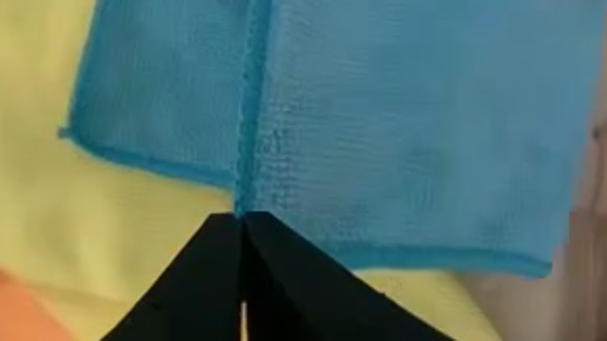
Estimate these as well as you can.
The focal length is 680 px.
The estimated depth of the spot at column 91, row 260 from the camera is 21.2cm.
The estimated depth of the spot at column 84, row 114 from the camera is 21.9cm.
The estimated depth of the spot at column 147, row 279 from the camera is 21.4cm.
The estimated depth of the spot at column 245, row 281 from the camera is 9.0cm.
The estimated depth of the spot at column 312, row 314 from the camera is 7.3cm.
